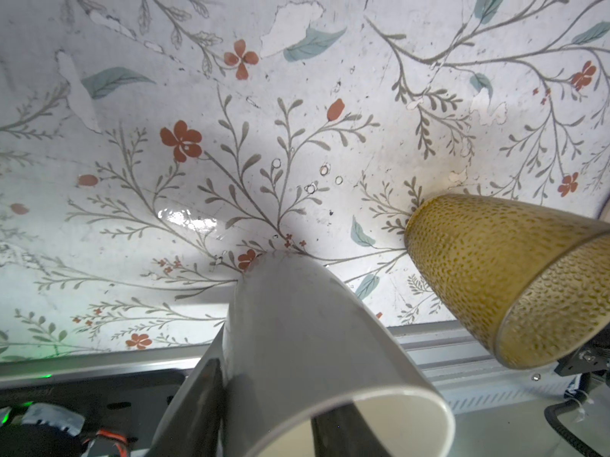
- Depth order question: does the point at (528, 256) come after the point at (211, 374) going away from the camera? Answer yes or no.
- Yes.
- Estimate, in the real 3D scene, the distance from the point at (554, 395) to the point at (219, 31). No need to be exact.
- Approx. 53 cm.
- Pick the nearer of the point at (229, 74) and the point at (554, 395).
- The point at (229, 74).
